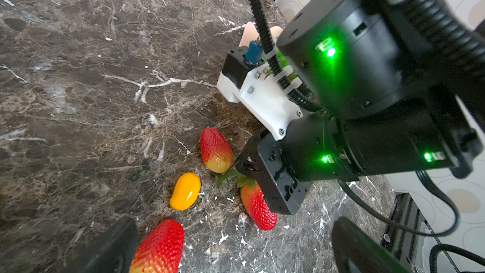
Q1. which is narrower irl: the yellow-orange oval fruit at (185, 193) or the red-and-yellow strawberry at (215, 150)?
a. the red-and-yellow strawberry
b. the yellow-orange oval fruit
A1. b.

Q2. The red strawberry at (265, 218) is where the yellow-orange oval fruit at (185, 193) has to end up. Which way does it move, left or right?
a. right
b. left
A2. a.

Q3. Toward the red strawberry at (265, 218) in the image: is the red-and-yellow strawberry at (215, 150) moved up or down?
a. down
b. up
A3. a.

